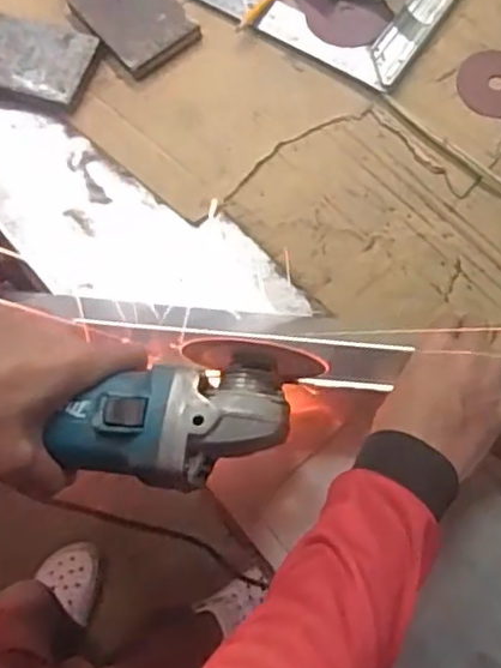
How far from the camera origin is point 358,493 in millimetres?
377

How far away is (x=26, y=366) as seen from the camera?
1.408ft

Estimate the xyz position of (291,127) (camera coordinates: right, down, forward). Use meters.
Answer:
(0.038, -0.184, 0.629)

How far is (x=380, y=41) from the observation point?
2.059 ft

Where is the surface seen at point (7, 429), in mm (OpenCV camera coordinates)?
(-131, 51, 424)

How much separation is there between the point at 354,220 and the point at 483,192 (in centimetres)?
11.4

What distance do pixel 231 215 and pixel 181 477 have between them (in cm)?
25.6

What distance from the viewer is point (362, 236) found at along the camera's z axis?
0.59m

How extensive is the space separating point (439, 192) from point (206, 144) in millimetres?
208

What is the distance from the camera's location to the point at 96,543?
51.91 inches

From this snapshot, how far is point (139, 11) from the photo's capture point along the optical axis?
26.06 inches

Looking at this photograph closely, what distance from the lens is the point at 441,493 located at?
41.0cm

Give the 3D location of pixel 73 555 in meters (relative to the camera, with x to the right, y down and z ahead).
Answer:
(-0.290, 0.372, 1.298)

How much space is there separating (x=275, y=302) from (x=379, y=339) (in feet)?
0.38

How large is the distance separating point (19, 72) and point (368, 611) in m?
0.55

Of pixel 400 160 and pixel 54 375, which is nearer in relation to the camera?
pixel 54 375

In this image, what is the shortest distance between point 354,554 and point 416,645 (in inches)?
7.65

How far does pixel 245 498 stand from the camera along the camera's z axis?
541 millimetres

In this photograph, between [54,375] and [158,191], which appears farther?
[158,191]

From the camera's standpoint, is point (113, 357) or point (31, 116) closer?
point (113, 357)

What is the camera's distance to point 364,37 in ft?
2.08
